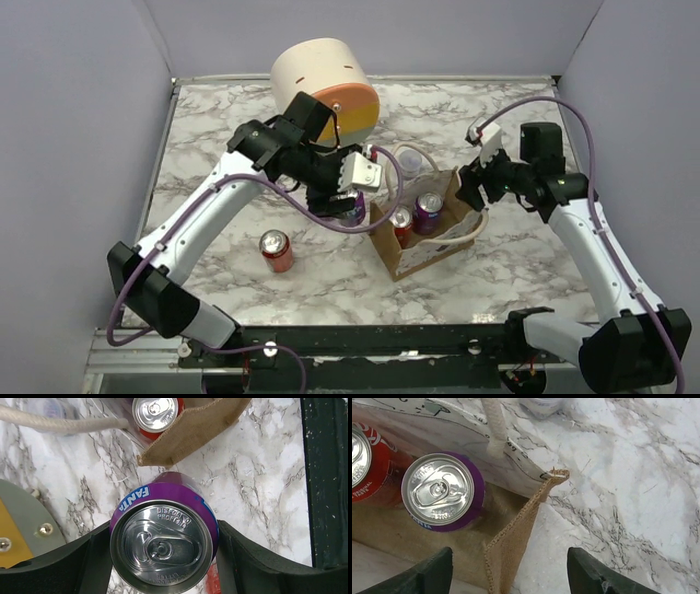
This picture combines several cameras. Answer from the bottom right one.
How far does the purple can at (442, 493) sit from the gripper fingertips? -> 84 millimeters.
